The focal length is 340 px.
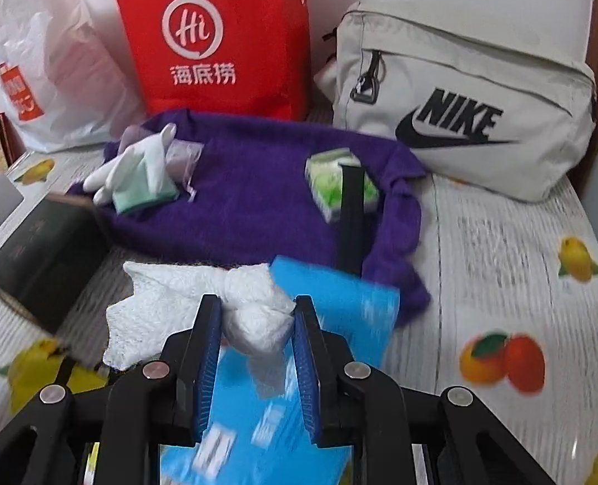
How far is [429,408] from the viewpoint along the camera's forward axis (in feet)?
0.230

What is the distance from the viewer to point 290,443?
14.7 centimetres

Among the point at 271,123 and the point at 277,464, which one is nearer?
the point at 277,464

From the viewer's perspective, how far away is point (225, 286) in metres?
0.124

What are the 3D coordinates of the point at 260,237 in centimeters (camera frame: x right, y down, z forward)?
(-3.5, -0.5, 31.2)

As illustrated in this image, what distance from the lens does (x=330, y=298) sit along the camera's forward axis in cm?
20.3

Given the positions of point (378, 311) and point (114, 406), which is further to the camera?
point (378, 311)

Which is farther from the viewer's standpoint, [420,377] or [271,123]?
[271,123]

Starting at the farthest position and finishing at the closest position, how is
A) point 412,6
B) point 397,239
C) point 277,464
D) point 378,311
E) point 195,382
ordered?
point 412,6
point 397,239
point 378,311
point 277,464
point 195,382

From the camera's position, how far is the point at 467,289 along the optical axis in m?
0.271

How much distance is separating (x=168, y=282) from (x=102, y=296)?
0.192 metres

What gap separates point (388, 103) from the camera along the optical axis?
0.345m

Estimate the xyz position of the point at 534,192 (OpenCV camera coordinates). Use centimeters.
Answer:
(28.3, -5.3, 33.3)

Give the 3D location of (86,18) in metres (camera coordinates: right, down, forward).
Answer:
(-0.320, -0.346, 0.366)

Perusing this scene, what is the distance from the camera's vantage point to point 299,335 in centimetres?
10.1

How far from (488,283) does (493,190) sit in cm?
13.9

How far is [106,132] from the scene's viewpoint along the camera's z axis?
423 mm

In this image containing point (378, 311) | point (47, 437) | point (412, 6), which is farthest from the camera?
point (412, 6)

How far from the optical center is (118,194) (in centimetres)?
31.2

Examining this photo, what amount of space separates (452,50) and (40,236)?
0.452 metres

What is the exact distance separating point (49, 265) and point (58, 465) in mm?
248

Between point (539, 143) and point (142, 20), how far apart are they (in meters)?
0.503
